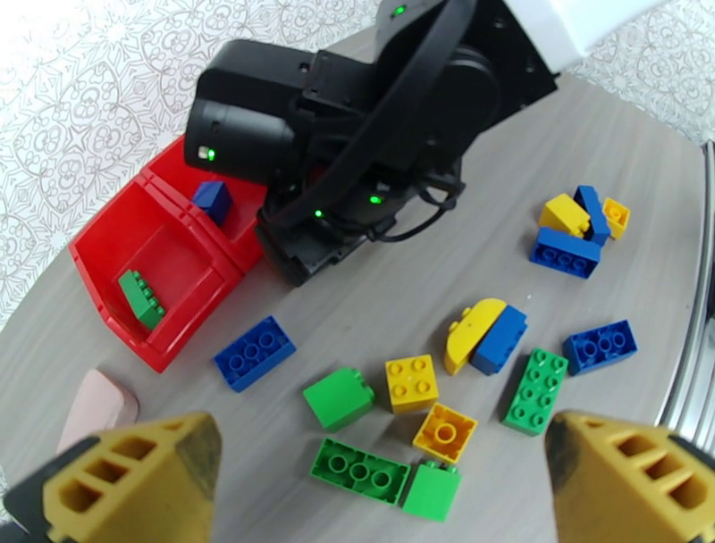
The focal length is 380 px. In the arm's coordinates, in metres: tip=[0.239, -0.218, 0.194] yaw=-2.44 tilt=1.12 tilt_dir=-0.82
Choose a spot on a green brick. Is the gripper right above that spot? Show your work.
Green brick: at (340, 396)
Where the gripper would land: (397, 475)
Error right in the image: about -0.038 m
Error up in the image: about 0.056 m
Image right, in the arm's axes = (cos(yaw), sin(yaw)) = (cos(-2.44), sin(-2.44)) = (-0.764, -0.645)
Image up, in the arm's axes = (-sin(yaw), cos(yaw)) = (0.645, -0.764)
Move = error right * image right + error up * image up = -0.038 * (-0.764, -0.645) + 0.056 * (0.645, -0.764) = (0.065, -0.018) m
Goal = tip + move = (0.239, -0.218) + (0.065, -0.018) = (0.304, -0.236) m
Length of the move = sqrt(0.065^2 + (-0.018)^2) = 0.067 m
Lined up (within 0.02 m)? 0.067 >= 0.02, so no
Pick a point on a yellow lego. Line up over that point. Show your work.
Yellow lego: at (467, 332)
Where the gripper would land: (397, 475)
Error right in the image: about 0.055 m
Error up in the image: about 0.102 m
Image right, in the arm's axes = (cos(yaw), sin(yaw)) = (cos(-2.44), sin(-2.44)) = (-0.764, -0.645)
Image up, in the arm's axes = (-sin(yaw), cos(yaw)) = (0.645, -0.764)
Move = error right * image right + error up * image up = 0.055 * (-0.764, -0.645) + 0.102 * (0.645, -0.764) = (0.024, -0.113) m
Goal = tip + move = (0.239, -0.218) + (0.024, -0.113) = (0.263, -0.331) m
Length of the move = sqrt(0.024^2 + (-0.113)^2) = 0.116 m
Lined up already (within 0.02 m)? 0.116 >= 0.02, so no
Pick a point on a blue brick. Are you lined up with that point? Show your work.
Blue brick: at (264, 346)
Where the gripper would land: (397, 475)
Error right in the image: about -0.104 m
Error up in the image: about 0.100 m
Image right, in the arm's axes = (cos(yaw), sin(yaw)) = (cos(-2.44), sin(-2.44)) = (-0.764, -0.645)
Image up, in the arm's axes = (-sin(yaw), cos(yaw)) = (0.645, -0.764)
Move = error right * image right + error up * image up = -0.104 * (-0.764, -0.645) + 0.100 * (0.645, -0.764) = (0.144, -0.009) m
Goal = tip + move = (0.239, -0.218) + (0.144, -0.009) = (0.383, -0.227) m
Length of the move = sqrt(0.144^2 + (-0.009)^2) = 0.144 m
Lined up (within 0.02 m)? 0.144 >= 0.02, so no
